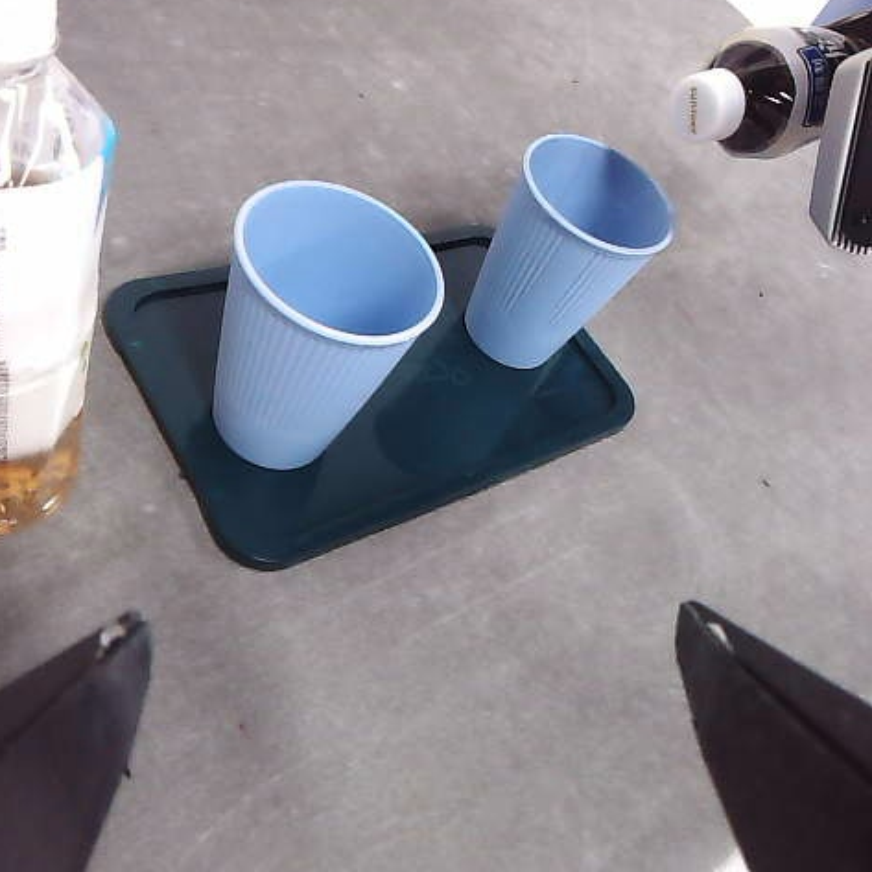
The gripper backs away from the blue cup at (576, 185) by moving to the left.
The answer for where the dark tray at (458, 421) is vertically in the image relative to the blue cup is down.
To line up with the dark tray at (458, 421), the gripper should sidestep right.
